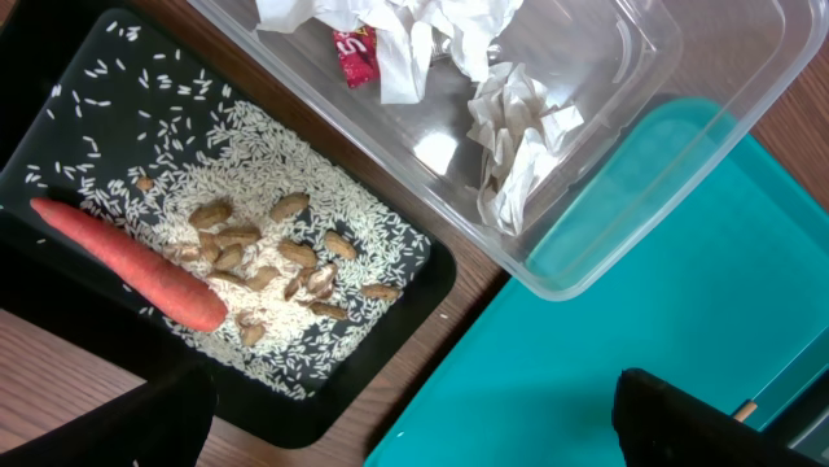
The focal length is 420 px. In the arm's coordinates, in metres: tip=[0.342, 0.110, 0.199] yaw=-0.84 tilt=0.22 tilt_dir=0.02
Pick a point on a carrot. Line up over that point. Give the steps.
Carrot: pixel (176, 292)
Going straight down, the gripper lands at: (371, 200)
Gap right in the picture: about -0.127 m
Gap up in the picture: about -0.054 m
Picture right, in the arm's axes = (cos(yaw), sin(yaw)) = (cos(-0.84), sin(-0.84)) = (0.667, -0.745)
Picture up, in the arm's axes = (-sin(yaw), cos(yaw)) = (0.745, 0.667)
Move = gap right * picture right + gap up * picture up = -0.127 * (0.667, -0.745) + (-0.054) * (0.745, 0.667) = (-0.125, 0.059) m
Target = tip + move = (0.342, 0.110) + (-0.125, 0.059) = (0.217, 0.169) m
Length of the move = sqrt((-0.125)^2 + 0.059^2) = 0.138 m
Lined up to begin with (within 0.02 m)? 0.138 >= 0.02, so no
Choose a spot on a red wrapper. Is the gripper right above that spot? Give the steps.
Red wrapper: pixel (355, 43)
Going straight down, the gripper lands at: (371, 200)
Gap right in the picture: about -0.009 m
Gap up in the picture: about 0.094 m
Picture right, in the arm's axes = (cos(yaw), sin(yaw)) = (cos(-0.84), sin(-0.84)) = (0.667, -0.745)
Picture up, in the arm's axes = (-sin(yaw), cos(yaw)) = (0.745, 0.667)
Move = gap right * picture right + gap up * picture up = -0.009 * (0.667, -0.745) + 0.094 * (0.745, 0.667) = (0.064, 0.069) m
Target = tip + move = (0.342, 0.110) + (0.064, 0.069) = (0.406, 0.179) m
Length of the move = sqrt(0.064^2 + 0.069^2) = 0.094 m
Lined up (within 0.02 m)? 0.094 >= 0.02, so no
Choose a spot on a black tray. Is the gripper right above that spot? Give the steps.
Black tray: pixel (79, 306)
Going straight down, the gripper lands at: (371, 200)
Gap right in the picture: about -0.192 m
Gap up in the picture: about -0.064 m
Picture right, in the arm's axes = (cos(yaw), sin(yaw)) = (cos(-0.84), sin(-0.84)) = (0.667, -0.745)
Picture up, in the arm's axes = (-sin(yaw), cos(yaw)) = (0.745, 0.667)
Move = gap right * picture right + gap up * picture up = -0.192 * (0.667, -0.745) + (-0.064) * (0.745, 0.667) = (-0.176, 0.100) m
Target = tip + move = (0.342, 0.110) + (-0.176, 0.100) = (0.166, 0.210) m
Length of the move = sqrt((-0.176)^2 + 0.100^2) = 0.202 m
Lined up (within 0.02 m)? 0.202 >= 0.02, so no
